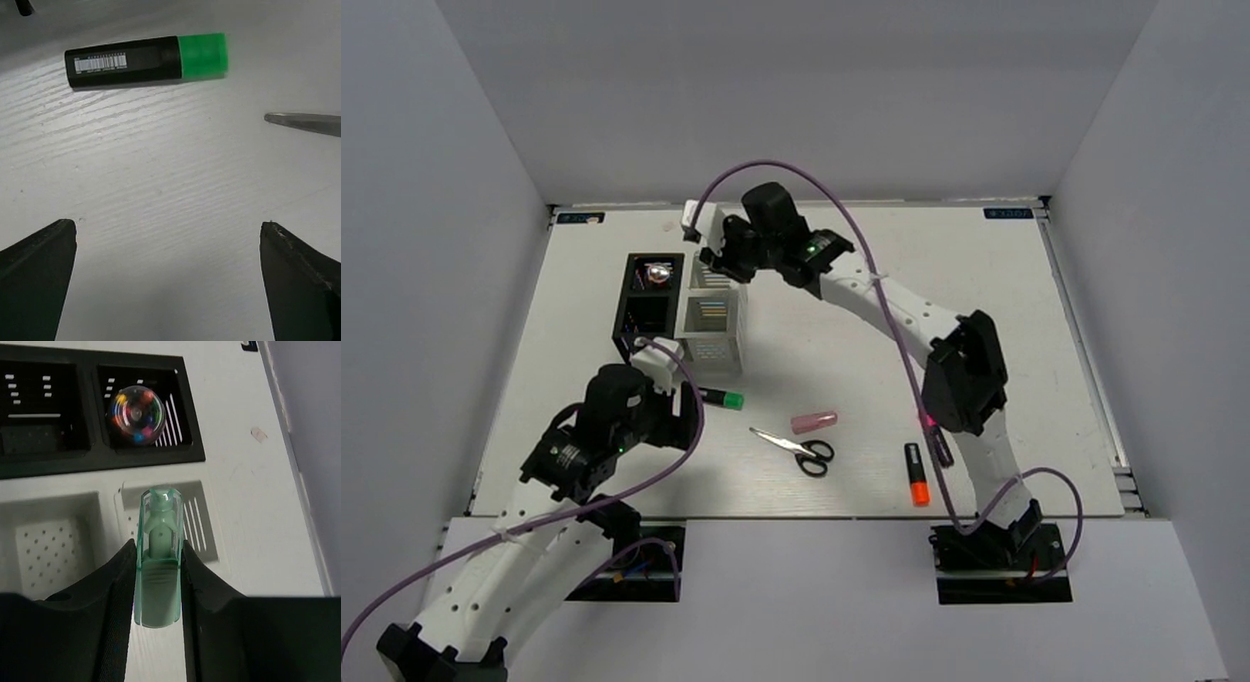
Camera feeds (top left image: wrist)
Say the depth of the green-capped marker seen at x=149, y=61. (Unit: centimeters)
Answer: 25.1
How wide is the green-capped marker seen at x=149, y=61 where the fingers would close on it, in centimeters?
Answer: 2.6
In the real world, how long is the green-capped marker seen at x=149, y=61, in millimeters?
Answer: 104
